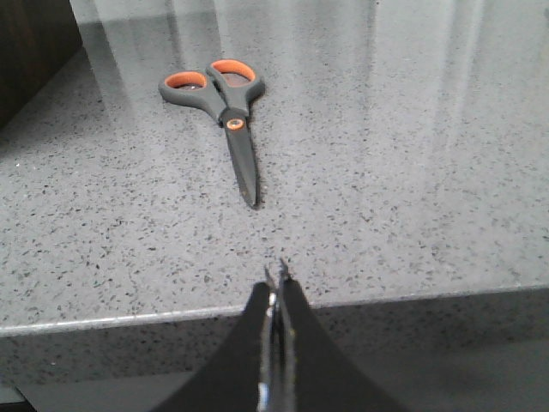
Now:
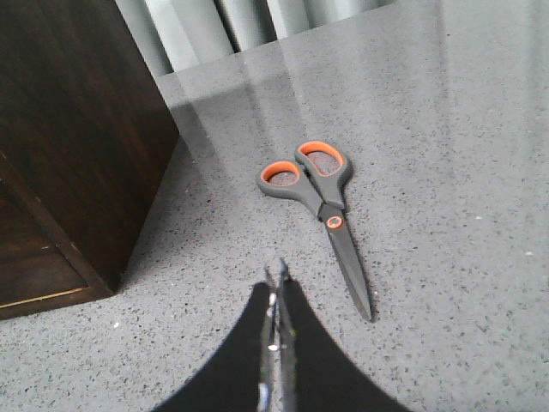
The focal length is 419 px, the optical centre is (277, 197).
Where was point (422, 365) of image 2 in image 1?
[299, 245]
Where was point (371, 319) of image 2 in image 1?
[255, 207]
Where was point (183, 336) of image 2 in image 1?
[33, 214]
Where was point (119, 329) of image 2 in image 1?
out of view
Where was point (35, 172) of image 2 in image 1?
out of view
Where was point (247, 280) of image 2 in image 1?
[126, 169]
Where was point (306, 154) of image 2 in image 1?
[219, 71]
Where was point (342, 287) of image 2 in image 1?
[231, 181]
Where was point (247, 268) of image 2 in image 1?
[128, 159]
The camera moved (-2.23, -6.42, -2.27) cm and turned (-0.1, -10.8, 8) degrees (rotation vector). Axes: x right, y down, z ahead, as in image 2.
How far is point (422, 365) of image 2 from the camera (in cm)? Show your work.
In image 1: (299, 245)
Lens distortion: small
Without the rotation = (299, 245) rotated by (0.1, 10.8, -8) degrees = (386, 236)
Parallax in y = 236 - 365 = -129 px
Pixels from centre = 236 - 197 = 39 px
Depth = (focal length * move down - pixels from centre * move ahead) / parallax = (419 * (-6.42) - 39 * (-2.27)) / (-129) = (-2689.98 - (-88.53)) / (-129) = -2601.45 / (-129) = 20.2 cm
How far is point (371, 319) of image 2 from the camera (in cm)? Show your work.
In image 1: (255, 207)
Lens distortion: small
Without the rotation = (255, 207) rotated by (0.1, 10.8, -8) degrees = (336, 204)
Parallax in y = 204 - 319 = -115 px
Pixels from centre = 204 - 197 = 7 px
Depth = (focal length * move down - pixels from centre * move ahead) / parallax = (419 * (-6.42) - 7 * (-2.27)) / (-115) = (-2689.98 - (-15.89)) / (-115) = -2674.09 / (-115) = 23.3 cm
